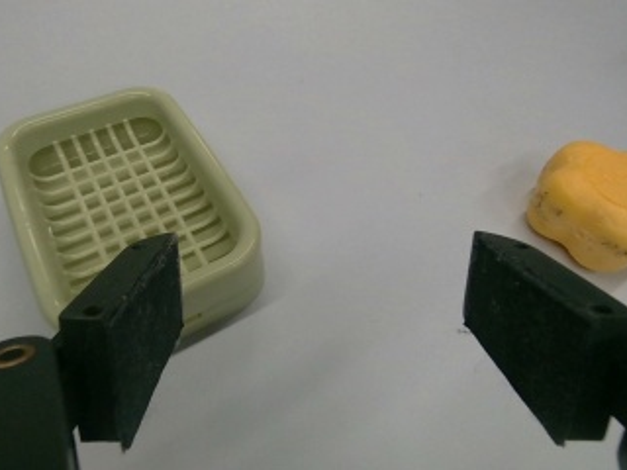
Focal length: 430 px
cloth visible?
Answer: No
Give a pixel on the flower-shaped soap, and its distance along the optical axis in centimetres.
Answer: (610, 206), 19.4cm
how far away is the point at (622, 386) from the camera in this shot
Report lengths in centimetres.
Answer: 7.1cm
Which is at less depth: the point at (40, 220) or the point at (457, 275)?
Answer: The point at (40, 220)
